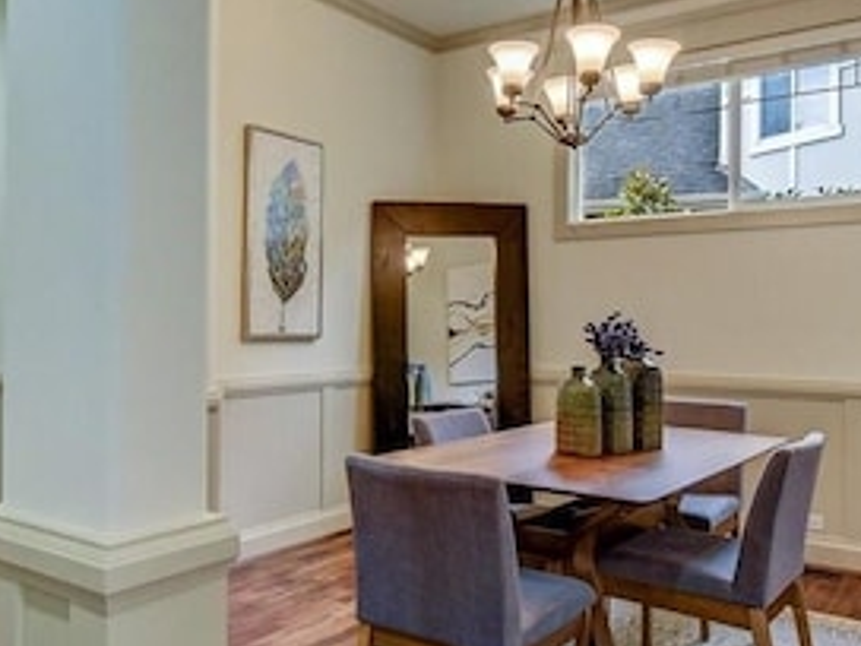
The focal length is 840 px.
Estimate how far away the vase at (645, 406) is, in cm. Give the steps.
Endpoints: (645, 361), (650, 451)
Real size ≈ 30.6 cm
Size in pixels = √((650 - 645)² + (451 - 361)²) = 90 px
Distance = focal length · real size / size in pixels = 840 · 30.6 / 90 = 285.6 cm
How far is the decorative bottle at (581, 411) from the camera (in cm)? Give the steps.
Endpoints: (579, 365), (579, 458)
Real size ≈ 30.5 cm
Size in pixels = 458 - 365 = 93 px
Distance = focal length · real size / size in pixels = 840 · 30.5 / 93 = 275.5 cm
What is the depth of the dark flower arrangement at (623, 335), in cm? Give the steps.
Endpoints: (590, 348), (662, 349)
Real size ≈ 24.7 cm
Size in pixels = √((662 - 590)² + (349 - 348)²) = 72 px
Distance = focal length · real size / size in pixels = 840 · 24.7 / 72 = 288.2 cm
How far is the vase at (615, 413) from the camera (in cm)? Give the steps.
Endpoints: (609, 358), (622, 455)
Real size ≈ 32.2 cm
Size in pixels = √((622 - 609)² + (455 - 358)²) = 98 px
Distance = focal length · real size / size in pixels = 840 · 32.2 / 98 = 276.0 cm
